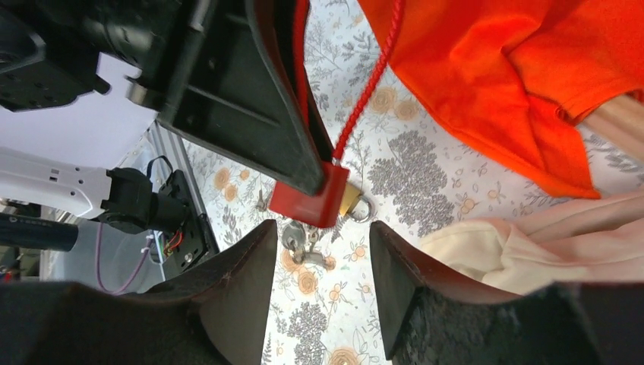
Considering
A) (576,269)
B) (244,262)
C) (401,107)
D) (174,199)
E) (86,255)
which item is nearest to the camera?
(244,262)

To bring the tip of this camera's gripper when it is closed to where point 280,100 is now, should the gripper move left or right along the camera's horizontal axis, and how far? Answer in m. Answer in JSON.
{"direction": "left", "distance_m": 0.020}

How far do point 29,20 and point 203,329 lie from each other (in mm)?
227

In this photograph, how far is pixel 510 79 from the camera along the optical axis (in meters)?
0.315

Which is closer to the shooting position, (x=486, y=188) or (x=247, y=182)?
(x=486, y=188)

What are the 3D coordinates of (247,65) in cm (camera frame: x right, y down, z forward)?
(-3.8, -6.0, 16.2)

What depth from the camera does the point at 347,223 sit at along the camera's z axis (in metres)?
0.409

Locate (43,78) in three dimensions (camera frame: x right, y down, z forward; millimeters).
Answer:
(-180, -69, 207)

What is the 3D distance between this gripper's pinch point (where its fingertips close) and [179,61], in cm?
10.5

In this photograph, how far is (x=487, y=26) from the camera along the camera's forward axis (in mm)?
306

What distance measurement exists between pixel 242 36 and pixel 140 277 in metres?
0.595

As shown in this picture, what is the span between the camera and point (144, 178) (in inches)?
20.24

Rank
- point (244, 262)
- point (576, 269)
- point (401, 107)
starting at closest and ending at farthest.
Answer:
point (244, 262), point (576, 269), point (401, 107)

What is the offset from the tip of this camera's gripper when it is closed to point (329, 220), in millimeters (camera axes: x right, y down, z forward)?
(3, -2, 6)

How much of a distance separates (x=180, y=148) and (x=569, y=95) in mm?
637

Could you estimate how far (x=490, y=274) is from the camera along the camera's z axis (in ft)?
0.812

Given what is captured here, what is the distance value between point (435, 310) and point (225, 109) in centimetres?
14.0

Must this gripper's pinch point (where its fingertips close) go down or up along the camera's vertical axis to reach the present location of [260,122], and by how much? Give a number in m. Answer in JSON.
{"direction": "up", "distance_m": 0.049}

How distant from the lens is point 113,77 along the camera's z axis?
2.159 feet

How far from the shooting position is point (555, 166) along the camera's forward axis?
0.299 m

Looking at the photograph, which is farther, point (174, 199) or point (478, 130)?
point (174, 199)

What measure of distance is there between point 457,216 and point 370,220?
9.8 centimetres

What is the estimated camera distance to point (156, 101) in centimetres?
15.7

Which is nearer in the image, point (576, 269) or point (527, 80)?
point (576, 269)

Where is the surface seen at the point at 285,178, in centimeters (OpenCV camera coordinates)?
(-1.8, -0.4, 15.2)

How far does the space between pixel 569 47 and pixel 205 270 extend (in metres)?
0.337

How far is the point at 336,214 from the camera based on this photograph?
0.158 m
